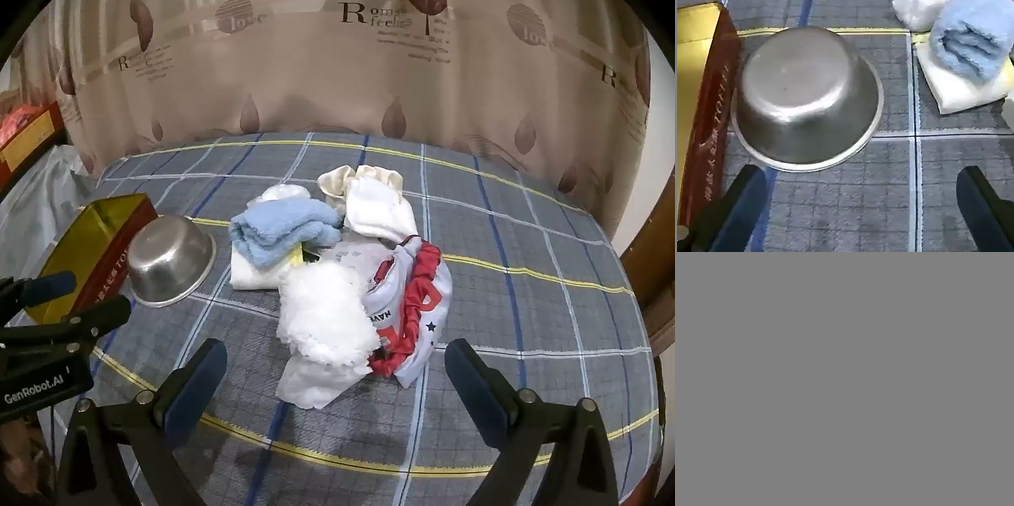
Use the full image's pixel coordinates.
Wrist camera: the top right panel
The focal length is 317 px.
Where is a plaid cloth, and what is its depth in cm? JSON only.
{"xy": [845, 221], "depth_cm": 19.5}
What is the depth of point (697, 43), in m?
0.293
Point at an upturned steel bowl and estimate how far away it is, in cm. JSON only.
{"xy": [809, 97], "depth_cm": 20.8}
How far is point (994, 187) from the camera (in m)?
0.202
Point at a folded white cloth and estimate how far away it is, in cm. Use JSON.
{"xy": [960, 90], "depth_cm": 22.9}
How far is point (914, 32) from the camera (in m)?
0.291
